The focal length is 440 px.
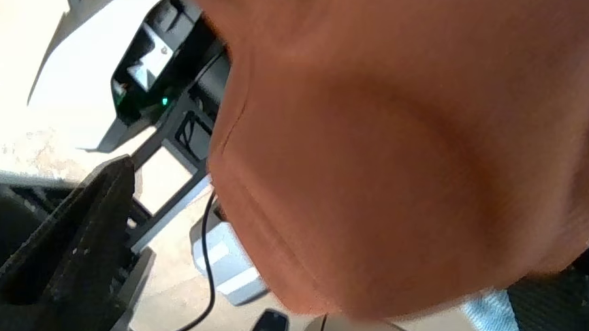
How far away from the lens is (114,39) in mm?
627

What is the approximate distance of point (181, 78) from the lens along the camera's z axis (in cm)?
71.1

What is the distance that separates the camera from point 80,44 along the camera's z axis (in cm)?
65.5

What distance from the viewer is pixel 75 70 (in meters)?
0.691

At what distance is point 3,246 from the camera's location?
28.7 cm

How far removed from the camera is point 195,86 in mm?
653

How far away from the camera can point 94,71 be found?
26.64 inches

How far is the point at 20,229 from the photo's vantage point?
0.316m

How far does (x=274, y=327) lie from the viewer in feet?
1.076
